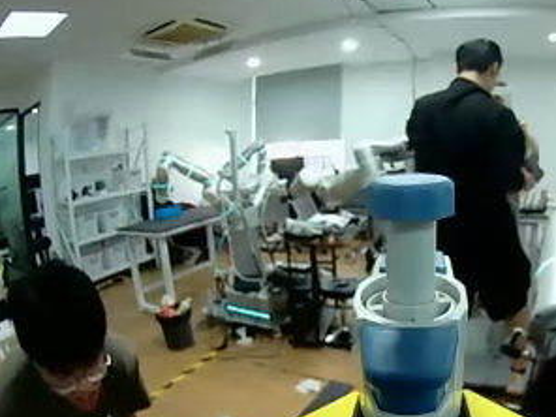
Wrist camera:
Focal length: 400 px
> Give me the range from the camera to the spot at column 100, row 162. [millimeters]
Roughly 4560 millimeters.
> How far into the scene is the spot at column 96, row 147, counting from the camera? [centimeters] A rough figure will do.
431 centimeters, roughly.
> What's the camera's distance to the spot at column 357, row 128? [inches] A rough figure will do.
It's 221 inches away.
